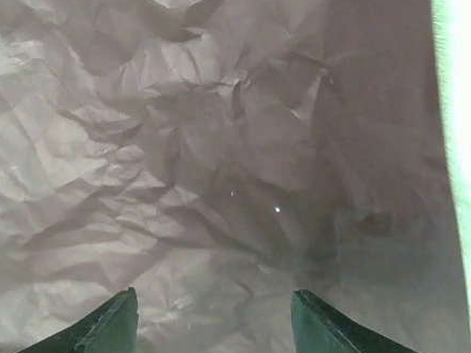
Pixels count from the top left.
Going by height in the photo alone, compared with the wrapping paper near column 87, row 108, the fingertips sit lower.
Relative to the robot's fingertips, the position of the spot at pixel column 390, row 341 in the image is lower.
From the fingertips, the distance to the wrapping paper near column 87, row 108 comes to 0.074m.
